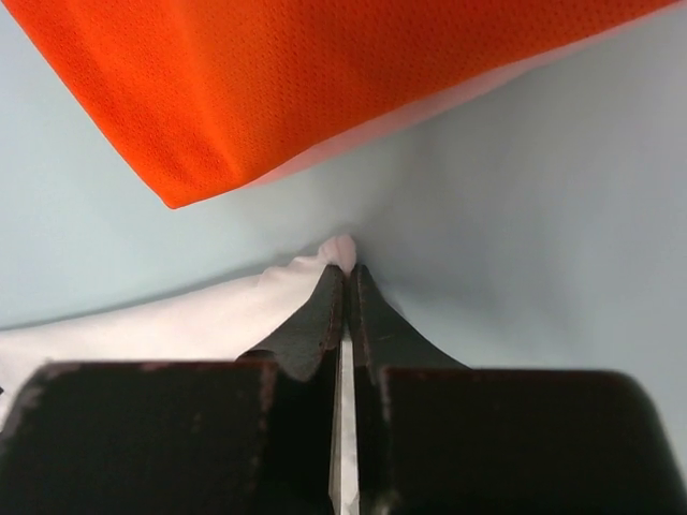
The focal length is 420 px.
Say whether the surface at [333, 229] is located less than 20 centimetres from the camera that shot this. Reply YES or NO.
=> YES
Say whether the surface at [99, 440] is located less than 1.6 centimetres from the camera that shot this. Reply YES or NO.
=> NO
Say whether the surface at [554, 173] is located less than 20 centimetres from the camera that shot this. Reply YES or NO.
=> YES
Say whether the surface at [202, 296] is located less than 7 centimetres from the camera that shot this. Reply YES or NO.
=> NO
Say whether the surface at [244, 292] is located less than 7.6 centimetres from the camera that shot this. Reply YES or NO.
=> NO
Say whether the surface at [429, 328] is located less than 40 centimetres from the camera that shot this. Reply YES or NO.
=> YES
